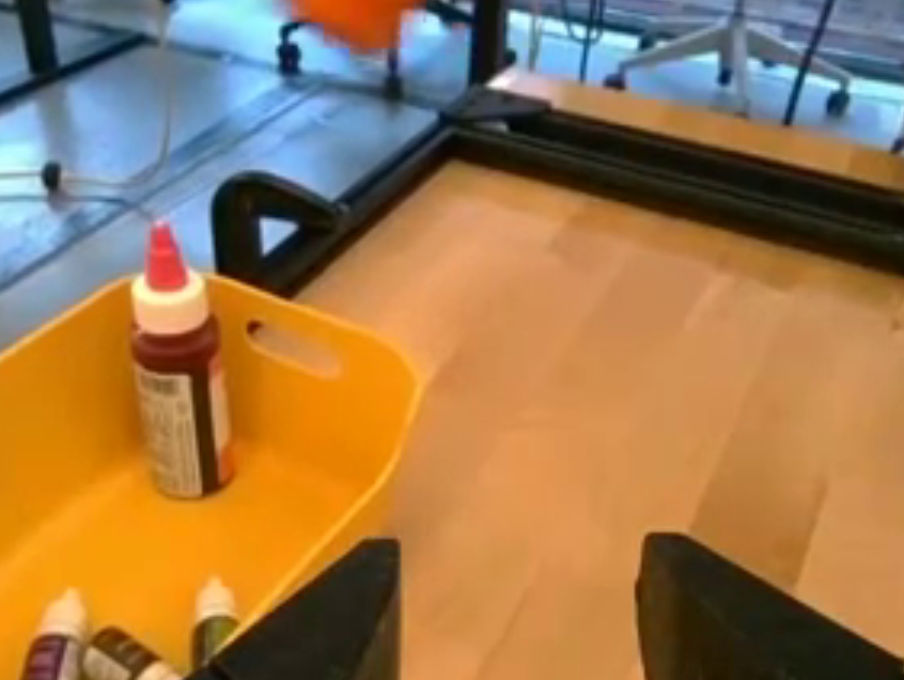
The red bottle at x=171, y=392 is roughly 3.4cm across.
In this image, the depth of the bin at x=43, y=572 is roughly 40.2cm.
